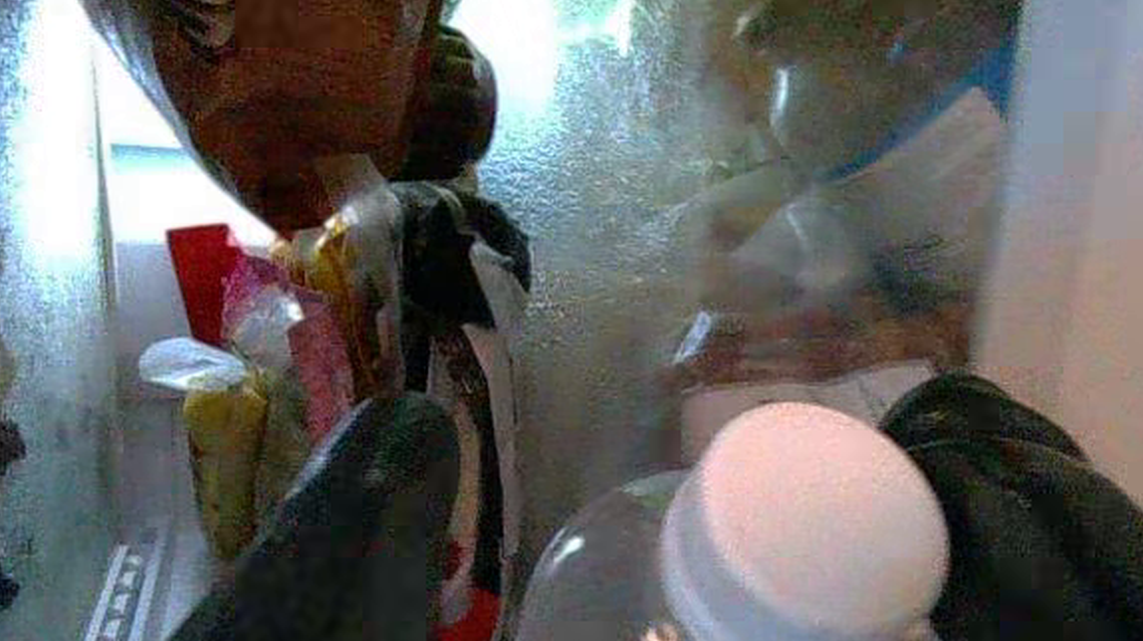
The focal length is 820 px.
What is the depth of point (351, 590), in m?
0.07
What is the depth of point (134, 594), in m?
0.39
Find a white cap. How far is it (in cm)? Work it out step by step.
Pixel: (807, 544)
Edges: (689, 636), (905, 454)
Size in pixels = √((905 - 689)² + (636 - 454)²) = 282 px
True size ≈ 2.9 cm
Distance from the camera = focal length · true size / size in pixels = 820 · 2.9 / 282 = 8.4 cm
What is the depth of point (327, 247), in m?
0.31
